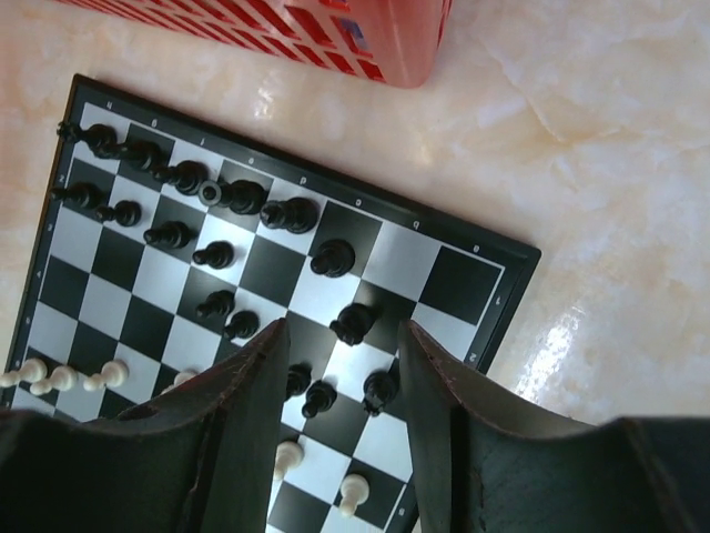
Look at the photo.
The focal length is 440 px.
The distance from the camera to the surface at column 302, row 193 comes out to 0.230 m.
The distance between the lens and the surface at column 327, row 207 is 0.228 m.
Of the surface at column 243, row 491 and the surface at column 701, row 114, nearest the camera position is the surface at column 243, row 491.
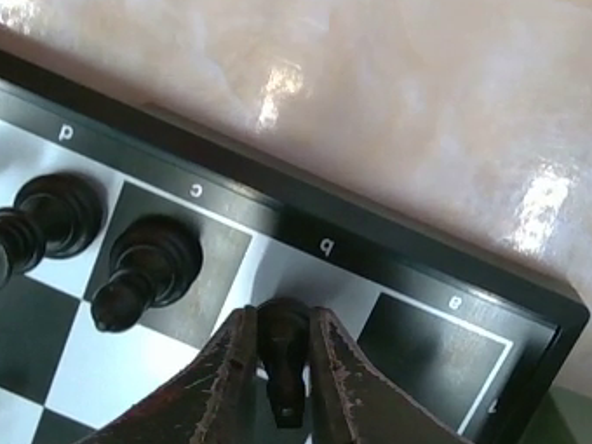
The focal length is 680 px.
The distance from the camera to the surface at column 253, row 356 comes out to 0.119 m.
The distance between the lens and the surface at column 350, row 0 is 0.156 m.
